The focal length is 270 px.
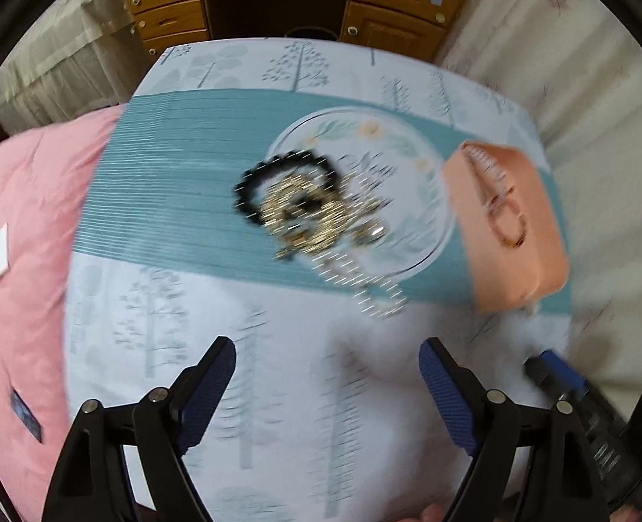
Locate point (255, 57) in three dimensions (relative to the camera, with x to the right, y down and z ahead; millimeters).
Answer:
(-92, -287, 287)

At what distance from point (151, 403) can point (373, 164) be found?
0.883 feet

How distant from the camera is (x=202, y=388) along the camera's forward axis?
0.257 ft

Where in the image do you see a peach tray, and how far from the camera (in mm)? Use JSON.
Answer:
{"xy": [538, 253], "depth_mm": 257}

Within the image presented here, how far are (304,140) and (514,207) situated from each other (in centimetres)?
26.7

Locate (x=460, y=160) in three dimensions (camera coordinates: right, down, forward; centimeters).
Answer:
(14.1, -10.3, 23.2)

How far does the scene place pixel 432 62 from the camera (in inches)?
28.18

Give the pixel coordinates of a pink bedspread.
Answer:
(26, 236)

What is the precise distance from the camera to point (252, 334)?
21.8 centimetres

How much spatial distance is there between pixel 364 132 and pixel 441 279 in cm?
17.7

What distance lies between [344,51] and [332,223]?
0.283 m

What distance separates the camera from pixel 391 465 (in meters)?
0.201

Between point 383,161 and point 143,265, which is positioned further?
point 383,161

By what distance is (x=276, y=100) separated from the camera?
271 millimetres

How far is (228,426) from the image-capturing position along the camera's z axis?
0.198m

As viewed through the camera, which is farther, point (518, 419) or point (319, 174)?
point (319, 174)

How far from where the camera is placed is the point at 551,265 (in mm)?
237

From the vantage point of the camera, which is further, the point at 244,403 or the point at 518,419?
the point at 244,403

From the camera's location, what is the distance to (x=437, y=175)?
269 millimetres

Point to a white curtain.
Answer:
[607,105]
